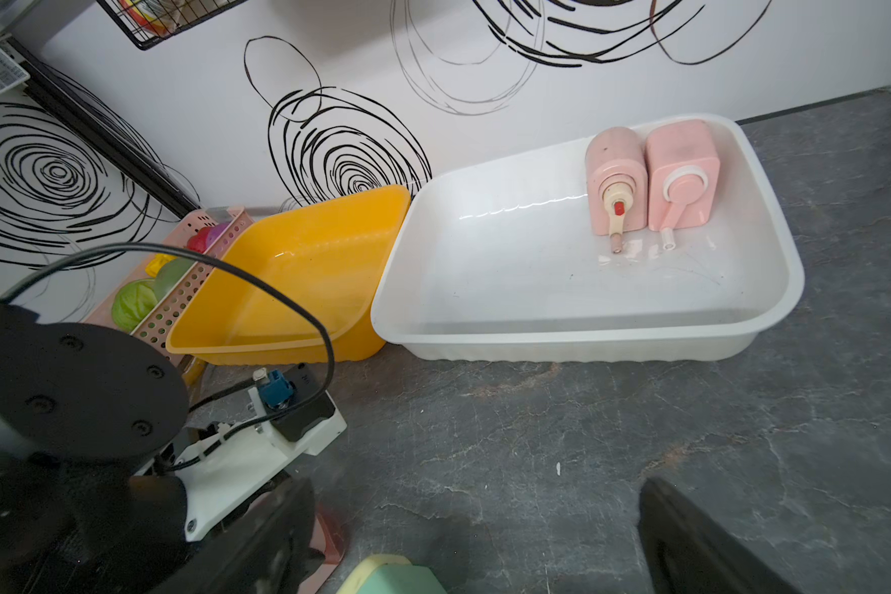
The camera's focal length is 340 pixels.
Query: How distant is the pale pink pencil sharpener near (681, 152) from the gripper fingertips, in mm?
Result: 331 millimetres
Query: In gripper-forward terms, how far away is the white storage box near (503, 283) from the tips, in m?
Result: 0.306 metres
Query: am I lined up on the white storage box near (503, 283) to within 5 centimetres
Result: no
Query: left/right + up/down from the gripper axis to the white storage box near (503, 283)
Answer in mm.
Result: 31 millimetres to the right, 73 millimetres down
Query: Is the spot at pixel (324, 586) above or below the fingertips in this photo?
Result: below
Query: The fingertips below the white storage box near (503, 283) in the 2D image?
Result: yes
